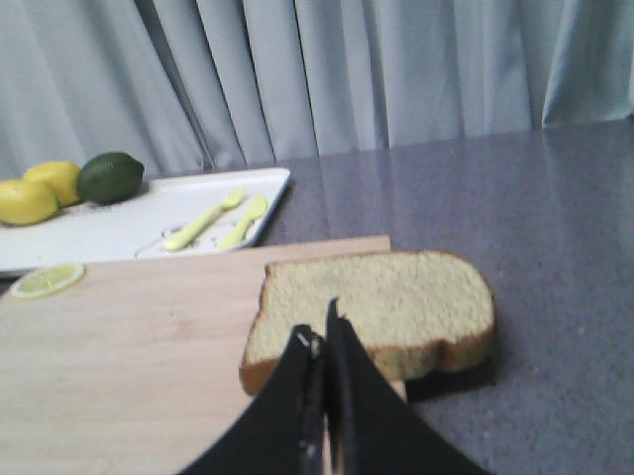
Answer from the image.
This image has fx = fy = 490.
Operator: How far in front of the tool tip does the bread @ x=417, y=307 sit along the gripper's axis, ignoring sideways offset?
Robot: Close to 147 millimetres.
Operator: What lateral offset separates the bread from the gripper's fingertips?
Robot: Best guess: 55 millimetres to the right.
